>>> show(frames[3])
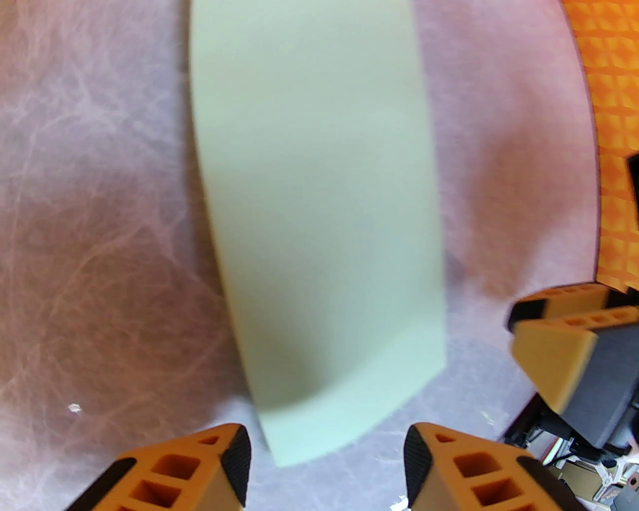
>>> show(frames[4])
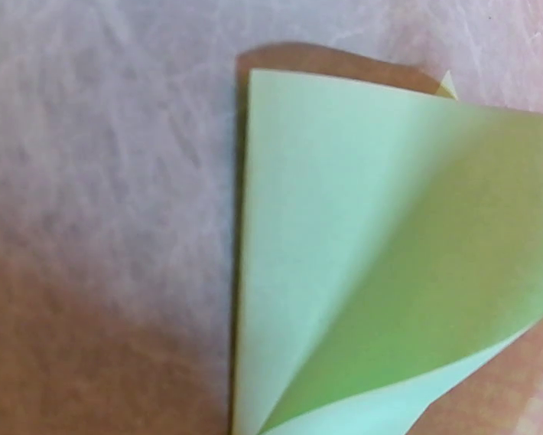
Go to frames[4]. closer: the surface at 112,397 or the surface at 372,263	The surface at 112,397.
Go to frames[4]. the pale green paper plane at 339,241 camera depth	90 mm.
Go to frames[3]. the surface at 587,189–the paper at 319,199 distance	415 mm.
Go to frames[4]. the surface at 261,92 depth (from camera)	75 mm.
